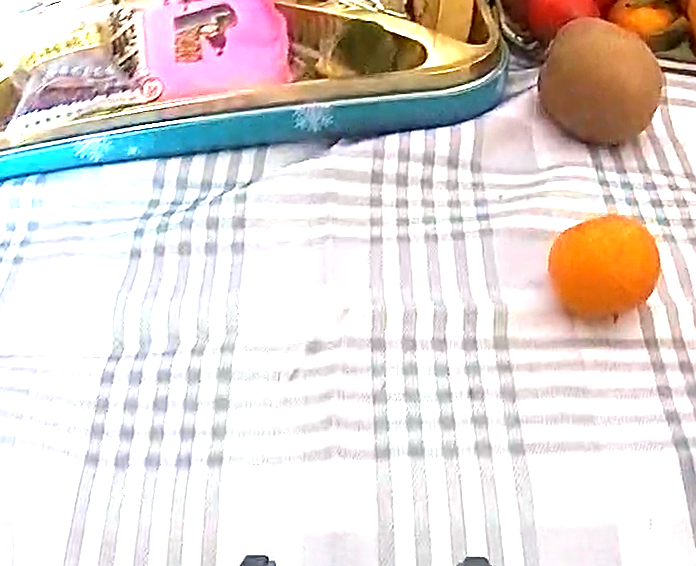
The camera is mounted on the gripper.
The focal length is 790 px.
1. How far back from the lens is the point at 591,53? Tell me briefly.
About 32.4 centimeters from the camera.
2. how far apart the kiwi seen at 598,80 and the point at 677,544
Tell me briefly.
19.9 centimeters or so.
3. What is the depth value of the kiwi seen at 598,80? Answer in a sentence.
That's 32.4 centimeters.
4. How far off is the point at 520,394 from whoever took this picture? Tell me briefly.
About 25.8 centimeters from the camera.
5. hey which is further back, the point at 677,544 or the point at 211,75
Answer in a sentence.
I'd go with the point at 211,75.
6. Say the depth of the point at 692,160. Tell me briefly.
Looks like 33.8 centimeters.
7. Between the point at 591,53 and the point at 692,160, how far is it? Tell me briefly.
Roughly 6.9 centimeters in a straight line.
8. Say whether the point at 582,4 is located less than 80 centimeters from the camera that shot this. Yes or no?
yes
